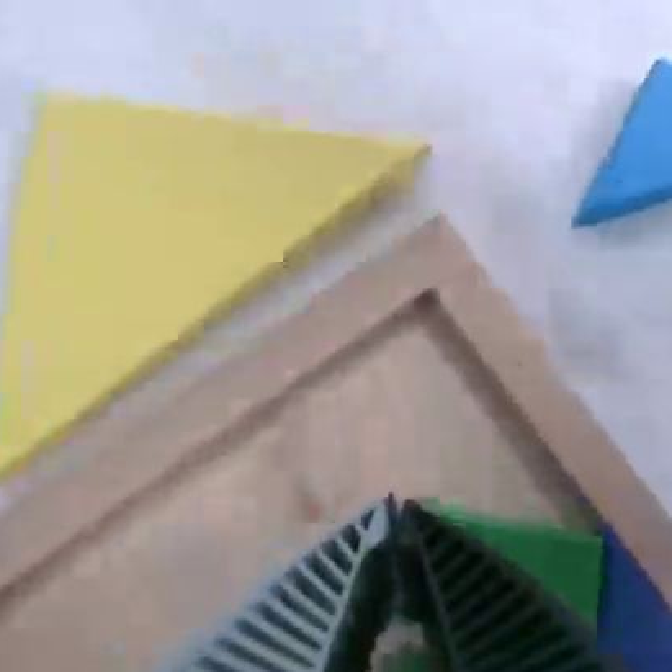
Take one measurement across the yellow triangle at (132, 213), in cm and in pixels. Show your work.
True size ~ 4.8 cm
Edge pixels: (47, 95), (211, 322)
Size in pixels = sqrt((211 - 47)**2 + (322 - 95)**2) = 280 px
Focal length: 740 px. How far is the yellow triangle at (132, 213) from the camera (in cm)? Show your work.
Depth = focal length * true size / size in pixels = 740 * 4.8 / 280 = 12.7 cm
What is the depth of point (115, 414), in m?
0.130
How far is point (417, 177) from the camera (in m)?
0.140
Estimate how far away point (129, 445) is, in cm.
12.4
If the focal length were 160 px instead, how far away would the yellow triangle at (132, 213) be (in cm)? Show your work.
Depth = focal length * true size / size in pixels = 160 * 4.8 / 280 = 2.7 cm
